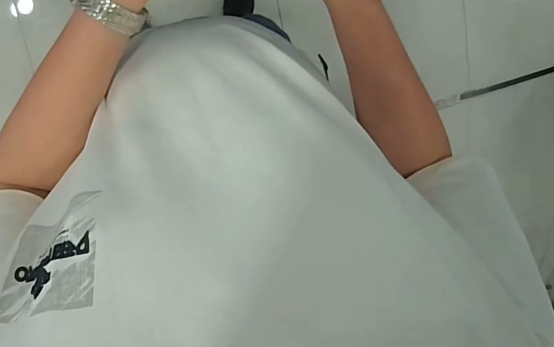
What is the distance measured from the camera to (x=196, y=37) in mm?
374

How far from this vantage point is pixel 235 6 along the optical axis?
4.526 feet

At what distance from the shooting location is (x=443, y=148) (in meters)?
0.426

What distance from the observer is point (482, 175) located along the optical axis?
38.5 centimetres

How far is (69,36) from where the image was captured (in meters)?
0.307

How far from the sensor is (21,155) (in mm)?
320

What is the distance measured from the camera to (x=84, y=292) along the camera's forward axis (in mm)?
213
